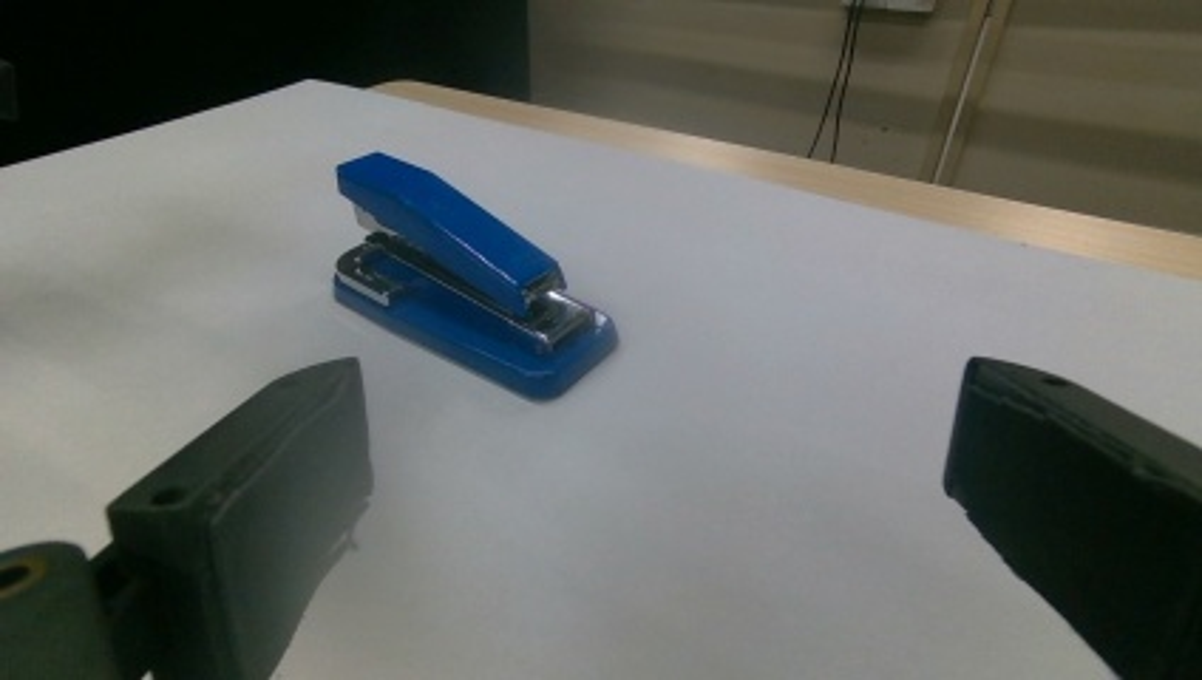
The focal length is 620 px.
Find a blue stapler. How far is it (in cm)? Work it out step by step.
Pixel: (443, 276)
Edge pixels: (427, 346), (497, 219)
Apparent span = √((497 - 427)² + (346 - 219)²) = 145 px
True span ≈ 5.7 cm
Depth = focal length · true span / apparent span = 620 · 5.7 / 145 = 24.4 cm
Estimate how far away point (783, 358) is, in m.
0.24
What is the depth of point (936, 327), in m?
0.25
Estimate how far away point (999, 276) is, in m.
0.28
